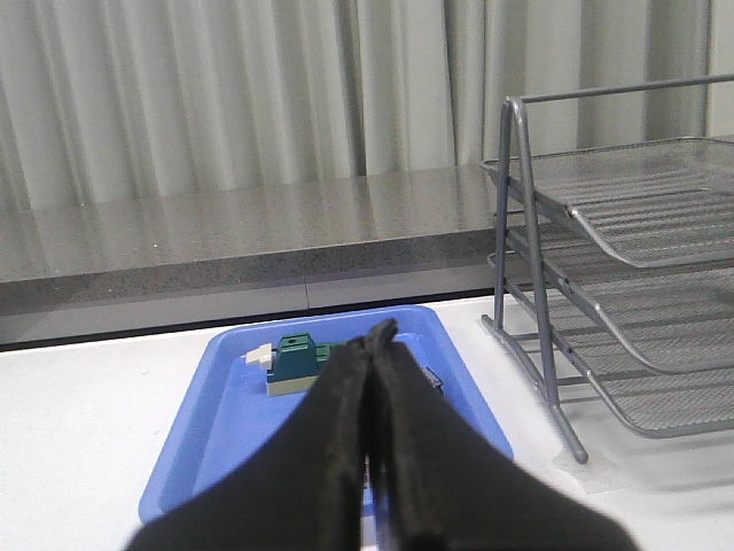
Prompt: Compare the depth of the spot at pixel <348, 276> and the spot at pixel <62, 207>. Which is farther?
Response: spot at pixel <62, 207>

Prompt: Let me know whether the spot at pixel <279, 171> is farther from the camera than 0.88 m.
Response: Yes.

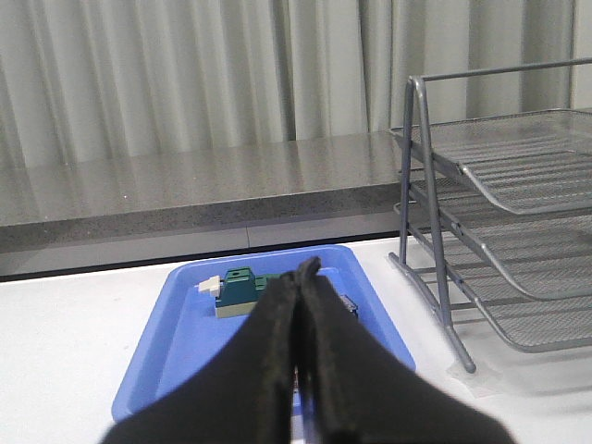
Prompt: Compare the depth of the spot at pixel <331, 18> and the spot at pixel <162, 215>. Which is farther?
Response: spot at pixel <331, 18>

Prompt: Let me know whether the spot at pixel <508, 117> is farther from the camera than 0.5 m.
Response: Yes.

